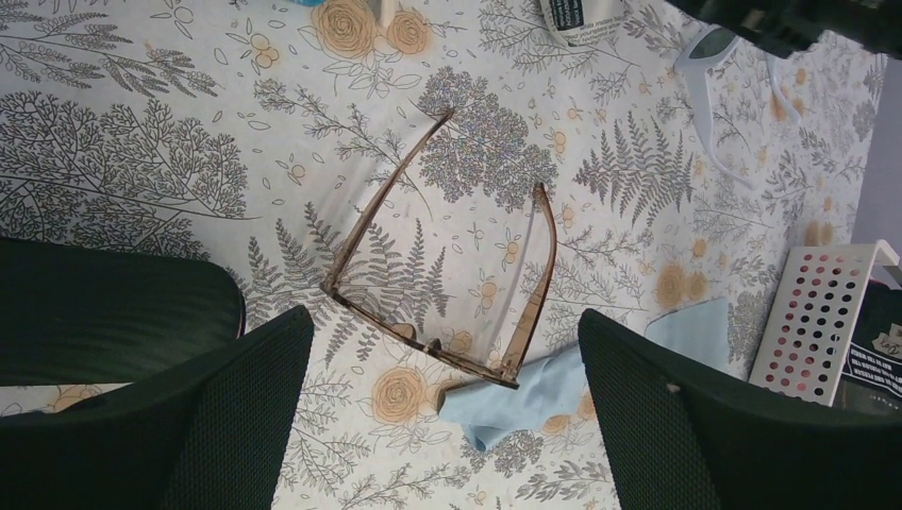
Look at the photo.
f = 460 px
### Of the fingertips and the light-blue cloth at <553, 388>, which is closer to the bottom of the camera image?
the light-blue cloth at <553, 388>

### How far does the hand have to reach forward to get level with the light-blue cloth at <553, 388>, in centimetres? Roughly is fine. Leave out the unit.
7

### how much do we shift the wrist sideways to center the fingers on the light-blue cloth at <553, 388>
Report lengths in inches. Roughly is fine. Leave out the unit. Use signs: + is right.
3

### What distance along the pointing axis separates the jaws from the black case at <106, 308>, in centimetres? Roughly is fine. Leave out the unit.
3

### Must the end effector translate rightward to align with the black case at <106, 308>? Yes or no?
no

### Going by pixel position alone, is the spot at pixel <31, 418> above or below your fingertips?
below

